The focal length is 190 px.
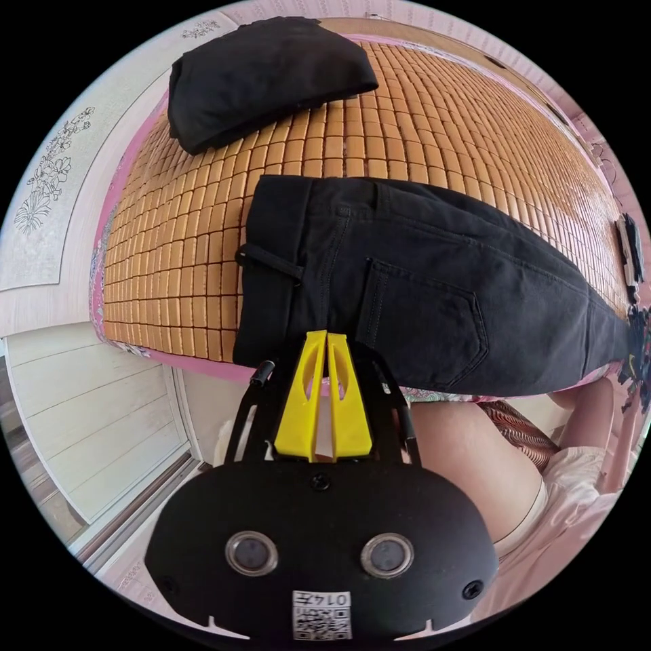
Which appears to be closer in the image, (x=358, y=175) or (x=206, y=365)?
(x=358, y=175)

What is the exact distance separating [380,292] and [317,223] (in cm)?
7.6

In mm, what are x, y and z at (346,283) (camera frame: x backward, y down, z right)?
(-146, -38, 15)

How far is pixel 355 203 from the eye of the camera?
13.6 centimetres

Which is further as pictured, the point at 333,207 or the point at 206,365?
the point at 206,365

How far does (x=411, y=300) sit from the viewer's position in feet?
0.467

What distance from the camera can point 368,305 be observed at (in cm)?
14.6

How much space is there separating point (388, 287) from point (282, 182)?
0.133m

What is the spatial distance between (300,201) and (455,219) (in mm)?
135

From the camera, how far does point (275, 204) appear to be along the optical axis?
14.0 centimetres

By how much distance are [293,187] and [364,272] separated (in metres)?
0.099

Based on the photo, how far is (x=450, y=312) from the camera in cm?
14.2

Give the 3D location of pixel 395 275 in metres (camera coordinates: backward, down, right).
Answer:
(-0.144, -0.045, 0.055)

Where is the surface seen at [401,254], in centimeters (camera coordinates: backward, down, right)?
(-14.6, -6.5, 6.3)

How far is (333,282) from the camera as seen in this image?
147 mm

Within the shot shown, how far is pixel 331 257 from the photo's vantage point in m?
0.143

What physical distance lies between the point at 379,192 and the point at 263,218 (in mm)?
101

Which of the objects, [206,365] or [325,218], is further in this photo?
[206,365]

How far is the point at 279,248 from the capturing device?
14.6cm

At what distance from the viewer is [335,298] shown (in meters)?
0.150

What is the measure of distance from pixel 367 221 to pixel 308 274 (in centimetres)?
6.7
